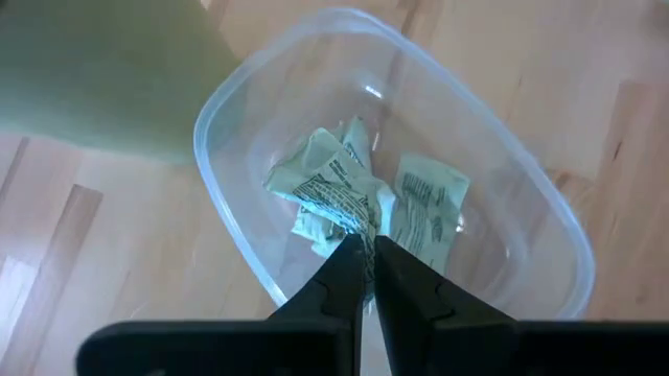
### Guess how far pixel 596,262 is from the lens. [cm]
Around 14.2 cm.

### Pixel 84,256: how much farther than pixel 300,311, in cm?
Around 12.9 cm.

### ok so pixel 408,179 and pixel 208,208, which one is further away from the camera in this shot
Pixel 208,208.

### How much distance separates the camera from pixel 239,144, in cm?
Around 18.0 cm.

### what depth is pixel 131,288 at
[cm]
Around 18.1 cm.

